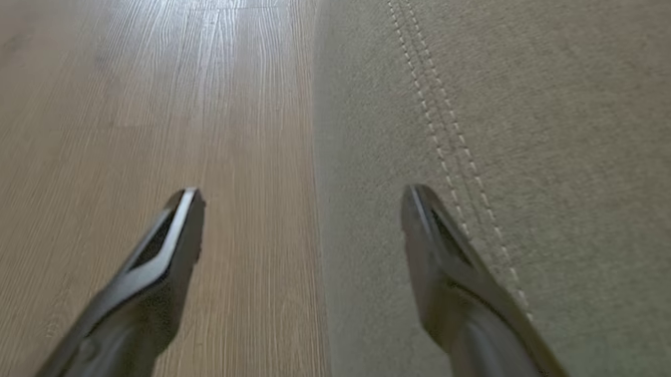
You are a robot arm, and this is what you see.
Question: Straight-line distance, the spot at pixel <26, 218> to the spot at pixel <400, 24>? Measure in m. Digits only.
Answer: 0.505

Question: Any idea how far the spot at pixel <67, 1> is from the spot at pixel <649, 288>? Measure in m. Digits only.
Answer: 0.978

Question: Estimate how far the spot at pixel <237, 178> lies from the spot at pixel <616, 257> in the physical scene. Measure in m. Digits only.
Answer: 0.496

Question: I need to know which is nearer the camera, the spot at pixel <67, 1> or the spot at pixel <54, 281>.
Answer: spot at pixel <54, 281>

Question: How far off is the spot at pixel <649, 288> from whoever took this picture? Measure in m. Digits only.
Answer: 0.139

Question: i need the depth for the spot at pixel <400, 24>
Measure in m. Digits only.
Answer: 0.241

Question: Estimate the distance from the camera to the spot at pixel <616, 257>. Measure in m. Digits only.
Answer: 0.146

